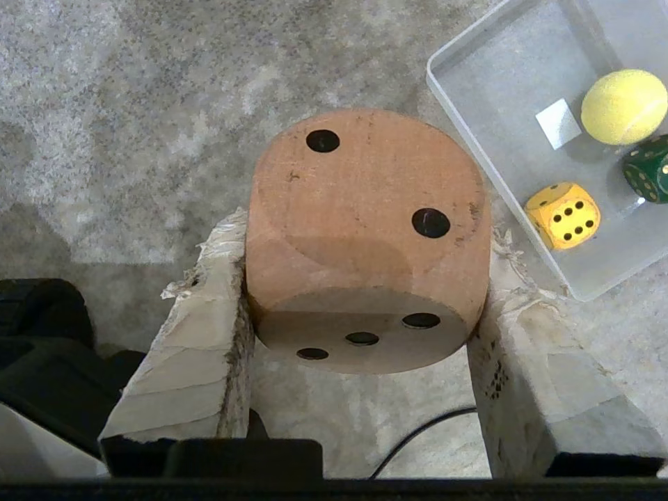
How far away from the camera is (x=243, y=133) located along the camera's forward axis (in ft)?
1.502

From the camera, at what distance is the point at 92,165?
0.468m

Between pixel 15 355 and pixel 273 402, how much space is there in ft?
0.949

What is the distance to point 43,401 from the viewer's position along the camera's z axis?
27.3 centimetres

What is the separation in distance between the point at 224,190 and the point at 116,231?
13.2 cm

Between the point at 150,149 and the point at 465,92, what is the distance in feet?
1.075

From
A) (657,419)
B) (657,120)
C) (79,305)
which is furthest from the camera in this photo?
(657,419)

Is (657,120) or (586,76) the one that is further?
(586,76)

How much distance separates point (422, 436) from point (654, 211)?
1.143 ft

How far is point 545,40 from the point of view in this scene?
16.99 inches

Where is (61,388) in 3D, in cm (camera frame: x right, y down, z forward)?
(-18.4, 9.3, 29.2)

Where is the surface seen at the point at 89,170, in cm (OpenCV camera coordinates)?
(-26.4, -8.7, 46.9)

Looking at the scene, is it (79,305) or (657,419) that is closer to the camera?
(79,305)

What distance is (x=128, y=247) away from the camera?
48.9cm

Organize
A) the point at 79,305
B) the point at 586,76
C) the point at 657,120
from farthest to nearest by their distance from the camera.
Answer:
1. the point at 79,305
2. the point at 586,76
3. the point at 657,120

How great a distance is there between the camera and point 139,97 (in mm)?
451

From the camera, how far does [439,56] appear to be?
0.427m

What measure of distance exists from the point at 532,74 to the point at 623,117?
92mm

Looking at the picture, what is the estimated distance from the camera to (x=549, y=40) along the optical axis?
0.431 metres

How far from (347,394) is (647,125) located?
402 mm

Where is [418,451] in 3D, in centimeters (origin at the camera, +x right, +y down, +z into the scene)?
(10.2, 24.5, 54.4)

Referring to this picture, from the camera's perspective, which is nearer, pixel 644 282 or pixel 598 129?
pixel 598 129

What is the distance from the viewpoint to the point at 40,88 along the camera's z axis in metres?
0.450
